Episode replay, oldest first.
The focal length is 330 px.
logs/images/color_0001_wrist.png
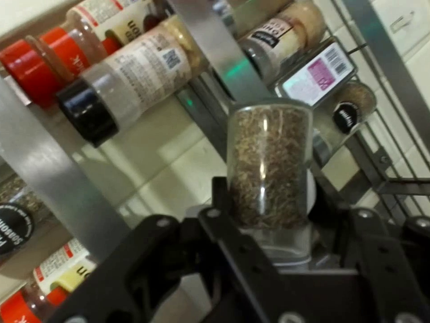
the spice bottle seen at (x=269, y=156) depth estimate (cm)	15
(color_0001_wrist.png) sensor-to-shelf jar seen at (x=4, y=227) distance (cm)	19
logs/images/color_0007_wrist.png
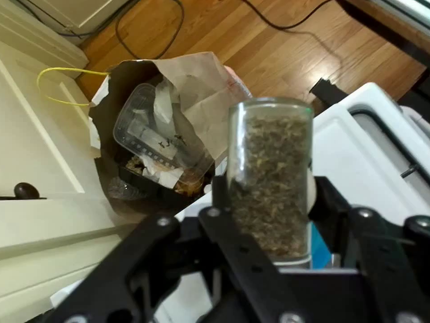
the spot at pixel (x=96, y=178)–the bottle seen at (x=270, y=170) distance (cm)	114
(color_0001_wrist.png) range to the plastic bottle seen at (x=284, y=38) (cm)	28
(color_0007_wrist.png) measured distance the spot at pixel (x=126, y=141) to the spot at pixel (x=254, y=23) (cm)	98
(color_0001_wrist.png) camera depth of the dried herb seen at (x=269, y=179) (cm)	15
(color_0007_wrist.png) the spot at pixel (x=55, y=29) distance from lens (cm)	157
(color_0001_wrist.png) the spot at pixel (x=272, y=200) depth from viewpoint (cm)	15
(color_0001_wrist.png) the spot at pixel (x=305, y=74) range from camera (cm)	28
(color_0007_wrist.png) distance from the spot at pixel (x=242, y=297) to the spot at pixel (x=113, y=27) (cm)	182
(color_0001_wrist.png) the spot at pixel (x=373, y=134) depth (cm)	37
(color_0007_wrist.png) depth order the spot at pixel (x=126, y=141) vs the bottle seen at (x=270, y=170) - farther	spot at pixel (x=126, y=141)
